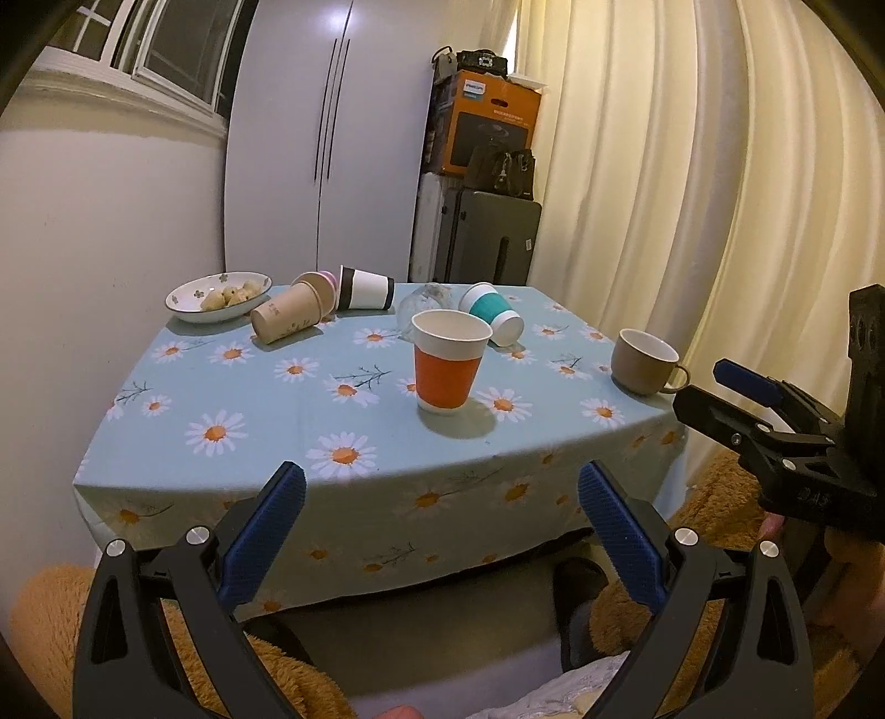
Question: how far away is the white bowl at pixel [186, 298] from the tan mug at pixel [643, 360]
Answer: Close to 761 mm.

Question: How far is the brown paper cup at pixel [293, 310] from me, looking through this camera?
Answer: Depth: 427 mm.

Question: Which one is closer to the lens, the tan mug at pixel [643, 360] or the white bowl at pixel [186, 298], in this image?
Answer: Going with the tan mug.

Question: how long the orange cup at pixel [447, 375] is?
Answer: 105 mm or so.

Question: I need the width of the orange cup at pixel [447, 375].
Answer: Somewhere near 64 mm.

